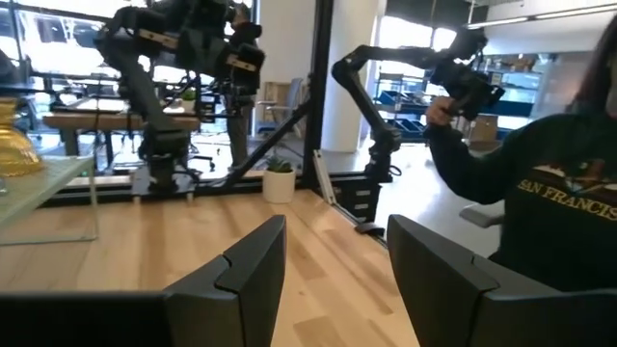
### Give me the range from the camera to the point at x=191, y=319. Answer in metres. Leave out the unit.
0.041

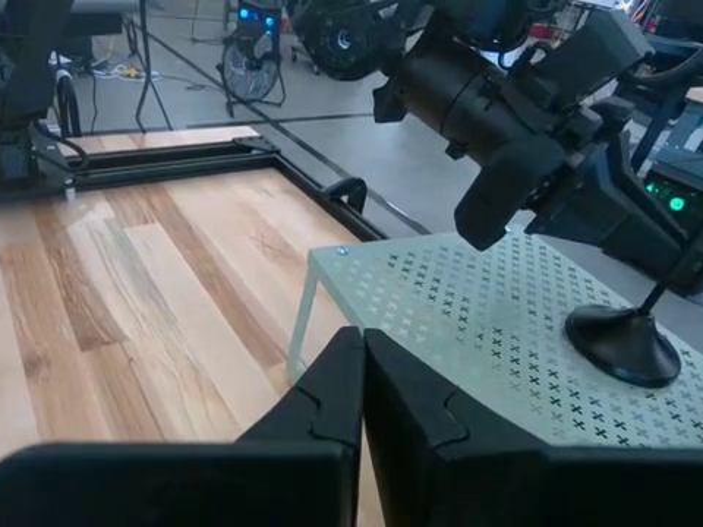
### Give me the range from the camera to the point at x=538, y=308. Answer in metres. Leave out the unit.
0.337

